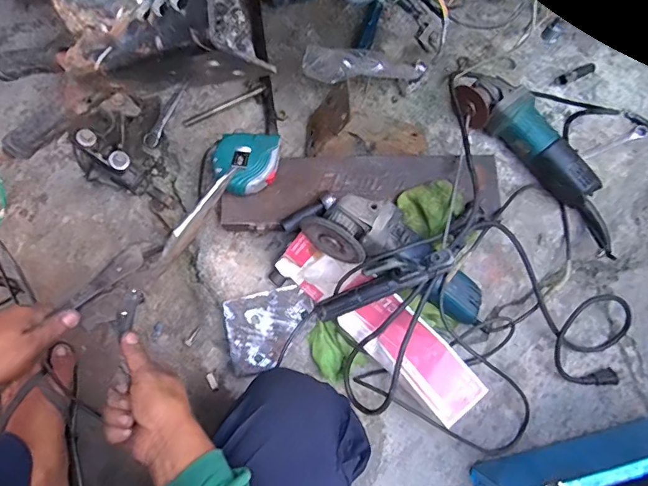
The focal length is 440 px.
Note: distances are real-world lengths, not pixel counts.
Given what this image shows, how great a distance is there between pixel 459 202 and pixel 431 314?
0.174 meters

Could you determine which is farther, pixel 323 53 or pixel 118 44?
pixel 323 53

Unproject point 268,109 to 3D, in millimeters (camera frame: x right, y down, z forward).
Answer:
(-95, -230, 752)

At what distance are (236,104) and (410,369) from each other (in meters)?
0.514

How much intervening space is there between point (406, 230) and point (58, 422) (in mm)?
570

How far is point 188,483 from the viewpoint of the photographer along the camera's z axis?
0.391 m

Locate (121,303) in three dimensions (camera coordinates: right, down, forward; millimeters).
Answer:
(-238, 71, 516)

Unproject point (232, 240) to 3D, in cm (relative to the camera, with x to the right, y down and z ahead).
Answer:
(-14.6, -0.3, 70.2)

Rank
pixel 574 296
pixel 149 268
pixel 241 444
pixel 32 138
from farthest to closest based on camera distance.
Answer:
pixel 574 296, pixel 149 268, pixel 241 444, pixel 32 138

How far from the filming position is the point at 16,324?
439mm

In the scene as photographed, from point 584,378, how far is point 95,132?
0.871 metres

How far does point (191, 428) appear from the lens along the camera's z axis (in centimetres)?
42.9

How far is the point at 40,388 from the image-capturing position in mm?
647

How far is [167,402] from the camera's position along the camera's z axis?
0.439 m

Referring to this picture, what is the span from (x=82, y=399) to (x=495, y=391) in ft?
2.156

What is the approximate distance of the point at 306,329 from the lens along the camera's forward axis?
2.176 feet

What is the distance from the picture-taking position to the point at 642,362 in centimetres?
74.0

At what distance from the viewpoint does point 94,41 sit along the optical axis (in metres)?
0.292

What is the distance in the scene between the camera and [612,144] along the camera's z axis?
31.13 inches

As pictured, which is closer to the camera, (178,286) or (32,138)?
(32,138)

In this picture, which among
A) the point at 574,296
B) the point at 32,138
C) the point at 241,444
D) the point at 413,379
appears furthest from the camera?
the point at 574,296

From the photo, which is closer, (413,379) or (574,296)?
(413,379)

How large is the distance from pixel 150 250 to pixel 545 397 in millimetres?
650
